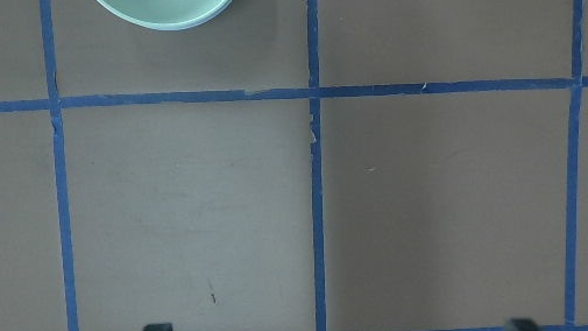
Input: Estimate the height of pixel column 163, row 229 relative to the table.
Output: 0.0 cm
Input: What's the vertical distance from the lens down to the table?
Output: 49.9 cm
